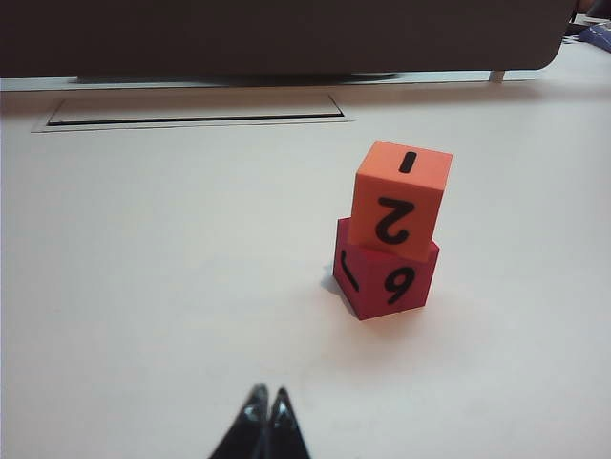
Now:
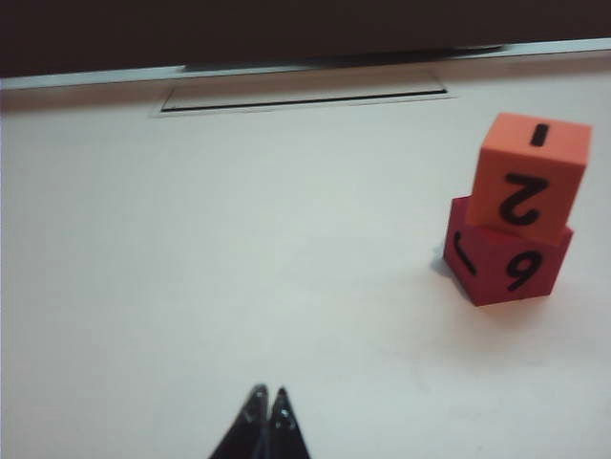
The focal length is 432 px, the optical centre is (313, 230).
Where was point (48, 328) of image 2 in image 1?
out of view
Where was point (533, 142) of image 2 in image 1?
[401, 169]
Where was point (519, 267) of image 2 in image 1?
[396, 282]
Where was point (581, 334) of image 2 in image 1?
[450, 341]
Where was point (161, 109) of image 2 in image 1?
[48, 123]
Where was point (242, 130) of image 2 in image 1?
[137, 147]
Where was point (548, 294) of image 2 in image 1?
[422, 305]
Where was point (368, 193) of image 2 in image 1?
[266, 213]
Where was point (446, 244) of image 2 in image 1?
[334, 262]
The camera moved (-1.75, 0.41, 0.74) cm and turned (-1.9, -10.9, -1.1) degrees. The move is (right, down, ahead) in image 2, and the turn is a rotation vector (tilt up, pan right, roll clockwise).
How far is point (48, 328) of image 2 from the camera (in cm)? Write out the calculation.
In image 1: out of view, so can't triangulate
Depth by eye ≈ 27.7 cm
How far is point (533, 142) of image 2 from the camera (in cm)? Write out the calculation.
In image 1: (401, 169)
Lens distortion: small
With the camera's turn undone = (401, 169) rotated by (1.9, 10.9, 1.1) degrees = (493, 153)
Disparity in x = 493 - 533 = -40 px
Pixels from centre = 493 - 313 = 180 px
Depth = (focal length × move right - pixels from centre × move ahead) / disparity = (432 × (-1.75) - 180 × 0.74) / (-40) = (-756 - 133.2) / (-40) = -889.2 / (-40) = 22.2 cm
